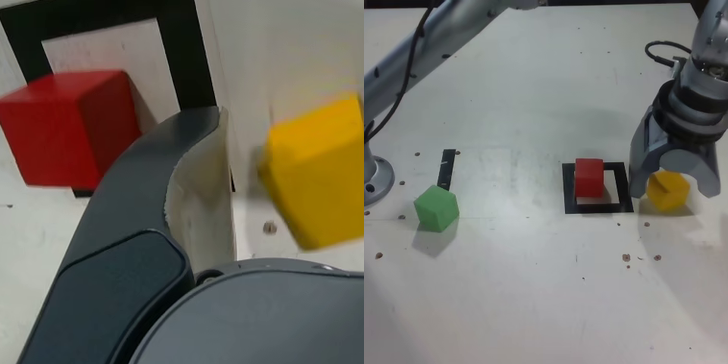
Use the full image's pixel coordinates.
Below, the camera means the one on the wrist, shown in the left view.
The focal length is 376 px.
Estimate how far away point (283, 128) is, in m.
0.162
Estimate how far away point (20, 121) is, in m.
0.149
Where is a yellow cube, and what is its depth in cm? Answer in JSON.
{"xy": [334, 171], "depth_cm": 13.5}
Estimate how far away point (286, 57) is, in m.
0.153
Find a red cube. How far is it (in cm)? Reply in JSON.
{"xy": [66, 128], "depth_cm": 14.6}
